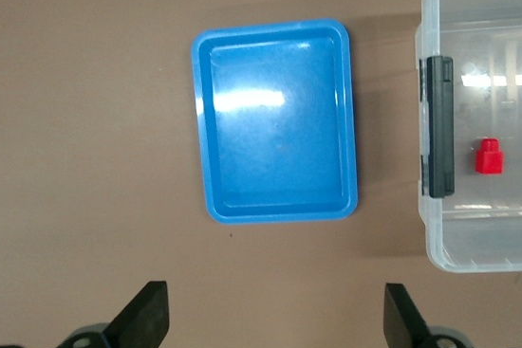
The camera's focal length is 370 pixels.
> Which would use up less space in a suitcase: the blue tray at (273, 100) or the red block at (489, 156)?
the red block
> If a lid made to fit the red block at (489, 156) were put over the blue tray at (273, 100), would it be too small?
yes
